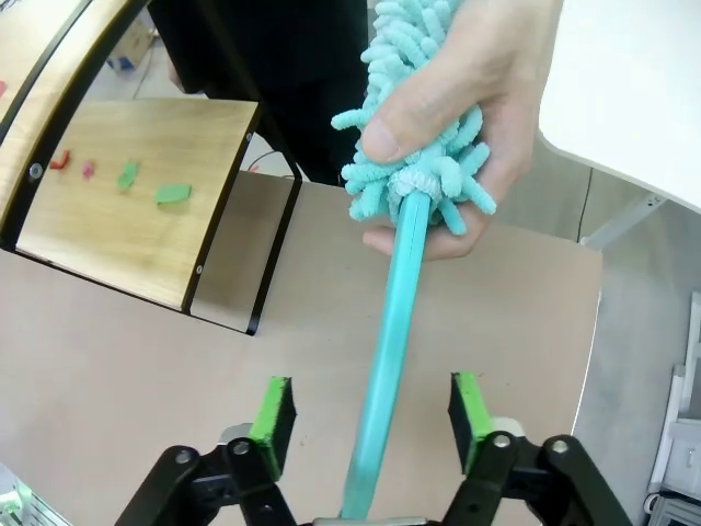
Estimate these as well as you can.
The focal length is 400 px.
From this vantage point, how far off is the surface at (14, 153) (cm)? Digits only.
13.3
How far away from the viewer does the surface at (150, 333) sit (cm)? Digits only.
47.1
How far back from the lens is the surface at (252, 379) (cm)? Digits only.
44.2
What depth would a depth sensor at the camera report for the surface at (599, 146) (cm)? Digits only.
46.2
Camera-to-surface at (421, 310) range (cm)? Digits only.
43.6
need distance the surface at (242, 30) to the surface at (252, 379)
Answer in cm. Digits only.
46.0
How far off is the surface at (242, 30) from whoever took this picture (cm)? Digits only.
46.0
